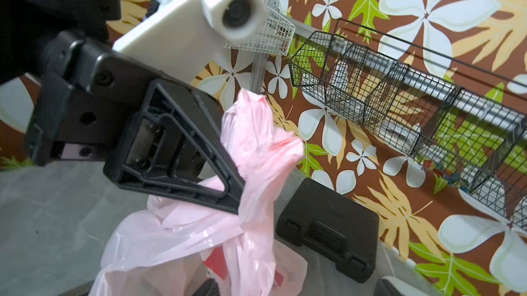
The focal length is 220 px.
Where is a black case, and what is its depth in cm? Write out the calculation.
Position in the image: (323, 221)
Edges: (288, 202), (376, 253)
Span in pixels = sqrt((376 - 288)**2 + (253 - 202)**2) = 102 px
Real span ~ 22.5 cm
Depth = focal length * real span / span in pixels = 220 * 22.5 / 102 = 48.5 cm
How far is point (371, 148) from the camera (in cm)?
61.8
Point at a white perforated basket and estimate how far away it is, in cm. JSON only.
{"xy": [271, 40], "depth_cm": 61.5}
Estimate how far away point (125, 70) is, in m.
0.11
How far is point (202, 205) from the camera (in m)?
0.13
